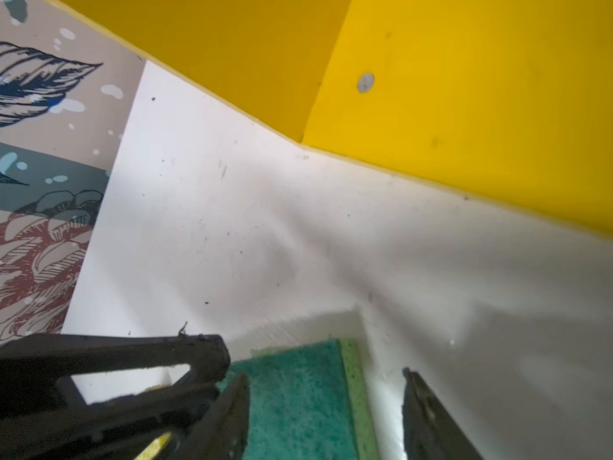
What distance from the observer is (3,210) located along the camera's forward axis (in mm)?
429

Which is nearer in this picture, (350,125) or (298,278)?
(350,125)

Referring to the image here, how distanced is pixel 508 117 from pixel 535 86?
12 millimetres

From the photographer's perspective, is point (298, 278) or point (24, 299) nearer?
point (298, 278)

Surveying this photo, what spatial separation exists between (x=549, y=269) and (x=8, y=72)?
58.0 cm

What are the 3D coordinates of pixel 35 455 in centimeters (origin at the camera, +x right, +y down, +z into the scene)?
(-6.7, 5.3, 8.0)

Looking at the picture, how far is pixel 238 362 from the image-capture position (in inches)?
7.07

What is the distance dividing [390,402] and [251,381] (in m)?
0.07

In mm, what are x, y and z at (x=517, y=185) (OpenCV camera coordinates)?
(73, -14, 95)

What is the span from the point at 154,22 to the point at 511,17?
0.439 feet

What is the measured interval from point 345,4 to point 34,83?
1.511 feet

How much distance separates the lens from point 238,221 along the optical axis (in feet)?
0.71

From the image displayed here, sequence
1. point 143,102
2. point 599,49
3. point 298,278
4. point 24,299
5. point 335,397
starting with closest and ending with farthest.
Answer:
point 599,49 → point 335,397 → point 298,278 → point 143,102 → point 24,299

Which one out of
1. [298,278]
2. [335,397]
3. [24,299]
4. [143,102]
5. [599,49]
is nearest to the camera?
[599,49]

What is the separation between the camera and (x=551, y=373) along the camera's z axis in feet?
0.30

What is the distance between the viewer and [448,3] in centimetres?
12.1

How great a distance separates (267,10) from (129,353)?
0.495 feet

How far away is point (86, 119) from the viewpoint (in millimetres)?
455

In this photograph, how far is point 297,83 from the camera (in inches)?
6.15

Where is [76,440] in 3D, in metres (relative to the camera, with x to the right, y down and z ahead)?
(-0.062, 0.053, 0.086)

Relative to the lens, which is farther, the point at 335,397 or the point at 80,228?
the point at 80,228

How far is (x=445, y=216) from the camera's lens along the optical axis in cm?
12.0

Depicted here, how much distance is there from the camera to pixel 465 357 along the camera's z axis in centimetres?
10.8
